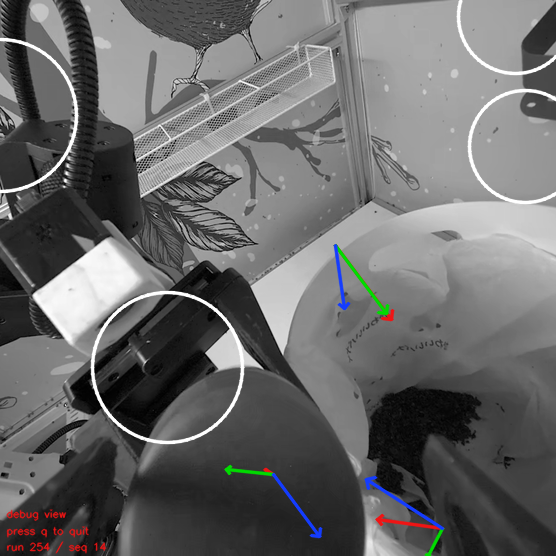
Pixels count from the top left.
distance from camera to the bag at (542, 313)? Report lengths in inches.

10.7

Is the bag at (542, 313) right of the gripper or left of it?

right

